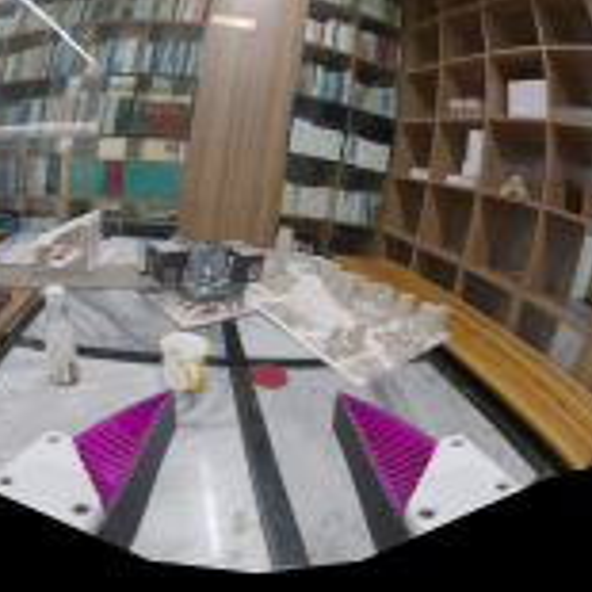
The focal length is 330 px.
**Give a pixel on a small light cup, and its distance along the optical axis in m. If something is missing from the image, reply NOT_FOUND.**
185,368, 0.621 m

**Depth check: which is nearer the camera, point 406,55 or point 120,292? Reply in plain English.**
Looking at point 406,55 and point 120,292, the camera sits closer to point 120,292.

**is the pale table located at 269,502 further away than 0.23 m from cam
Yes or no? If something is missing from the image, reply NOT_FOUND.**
yes

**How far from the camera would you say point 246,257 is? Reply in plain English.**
Seen from the camera, point 246,257 lies at a depth of 0.957 m.

